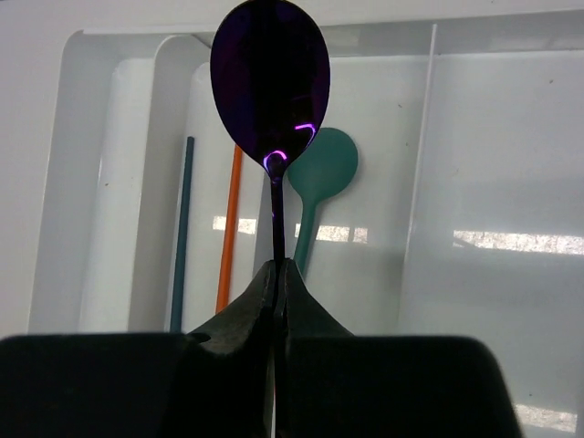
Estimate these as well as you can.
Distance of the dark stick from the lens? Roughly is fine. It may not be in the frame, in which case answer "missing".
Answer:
approx. 247 mm
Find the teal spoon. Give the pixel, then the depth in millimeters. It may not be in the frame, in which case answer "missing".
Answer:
(319, 173), 208 mm
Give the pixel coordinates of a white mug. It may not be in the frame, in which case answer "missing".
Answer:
missing
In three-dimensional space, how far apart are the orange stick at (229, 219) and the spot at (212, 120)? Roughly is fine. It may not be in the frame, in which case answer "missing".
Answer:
approx. 70 mm
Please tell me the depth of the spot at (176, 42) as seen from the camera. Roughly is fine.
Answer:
approx. 229 mm
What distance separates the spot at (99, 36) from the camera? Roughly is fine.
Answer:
approx. 248 mm
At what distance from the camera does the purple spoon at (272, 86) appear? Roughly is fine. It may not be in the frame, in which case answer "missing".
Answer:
approx. 122 mm
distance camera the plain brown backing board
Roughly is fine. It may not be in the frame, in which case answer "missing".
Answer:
missing
